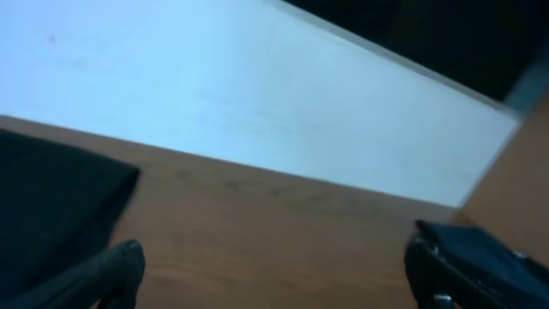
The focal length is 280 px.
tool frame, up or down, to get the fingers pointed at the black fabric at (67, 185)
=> down
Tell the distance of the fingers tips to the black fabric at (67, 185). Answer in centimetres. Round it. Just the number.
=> 32
